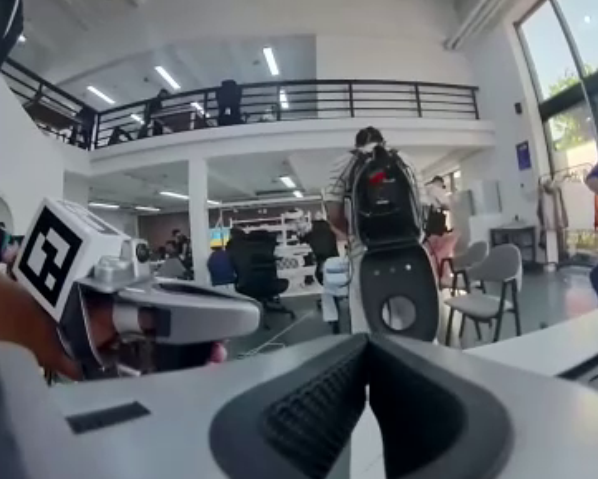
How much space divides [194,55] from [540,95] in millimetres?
6822

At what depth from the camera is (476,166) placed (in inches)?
160.74

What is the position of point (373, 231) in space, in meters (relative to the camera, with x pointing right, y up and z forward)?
(0.321, 0.033, 1.054)

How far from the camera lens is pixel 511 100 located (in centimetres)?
278.9

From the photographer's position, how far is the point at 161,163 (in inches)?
162.13

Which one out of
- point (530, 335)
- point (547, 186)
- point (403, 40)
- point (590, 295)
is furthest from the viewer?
point (403, 40)

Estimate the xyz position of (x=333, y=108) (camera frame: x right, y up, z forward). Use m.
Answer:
(0.519, 2.276, 3.993)

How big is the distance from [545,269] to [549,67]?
335.1 centimetres

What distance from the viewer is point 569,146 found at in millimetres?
2084

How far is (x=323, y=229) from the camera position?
2.943m

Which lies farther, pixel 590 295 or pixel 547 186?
pixel 547 186

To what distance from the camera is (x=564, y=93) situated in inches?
74.30

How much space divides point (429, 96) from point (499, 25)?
1.966m

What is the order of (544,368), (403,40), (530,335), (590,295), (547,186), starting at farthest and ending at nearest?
(403,40) > (547,186) > (590,295) > (530,335) > (544,368)

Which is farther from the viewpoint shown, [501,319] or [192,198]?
[192,198]

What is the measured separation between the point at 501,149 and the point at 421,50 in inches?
102.82

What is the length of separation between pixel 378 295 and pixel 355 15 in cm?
543.6

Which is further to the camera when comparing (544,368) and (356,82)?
(356,82)

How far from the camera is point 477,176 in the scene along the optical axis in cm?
409.2

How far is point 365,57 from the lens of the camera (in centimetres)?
389.2

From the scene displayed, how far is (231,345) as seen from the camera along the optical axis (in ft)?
8.133

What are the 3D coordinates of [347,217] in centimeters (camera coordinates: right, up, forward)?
(22.2, 10.0, 116.0)

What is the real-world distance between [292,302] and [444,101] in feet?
14.776
